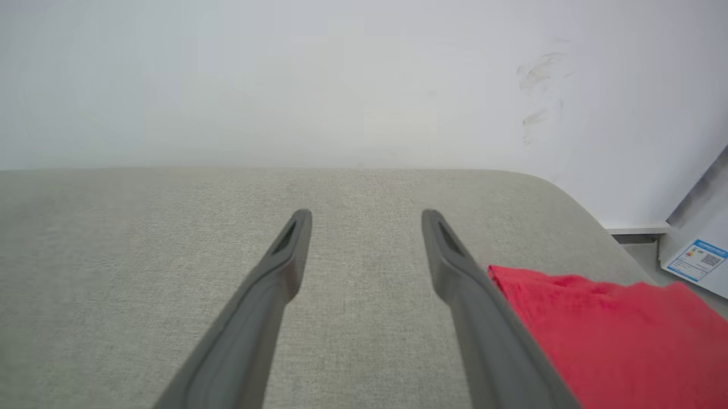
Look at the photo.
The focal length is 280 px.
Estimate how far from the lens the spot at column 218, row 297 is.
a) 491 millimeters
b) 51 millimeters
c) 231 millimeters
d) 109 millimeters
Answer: c) 231 millimeters
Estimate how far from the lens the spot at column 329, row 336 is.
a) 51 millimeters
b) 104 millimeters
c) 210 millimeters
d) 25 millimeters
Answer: c) 210 millimeters
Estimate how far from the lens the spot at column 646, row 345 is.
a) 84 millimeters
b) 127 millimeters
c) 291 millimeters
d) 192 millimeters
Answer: d) 192 millimeters
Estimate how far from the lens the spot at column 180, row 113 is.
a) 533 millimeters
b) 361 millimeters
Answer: a) 533 millimeters
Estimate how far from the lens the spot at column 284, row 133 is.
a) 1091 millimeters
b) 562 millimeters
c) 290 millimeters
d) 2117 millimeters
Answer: b) 562 millimeters
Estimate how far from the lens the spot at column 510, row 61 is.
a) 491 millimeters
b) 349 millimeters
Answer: a) 491 millimeters
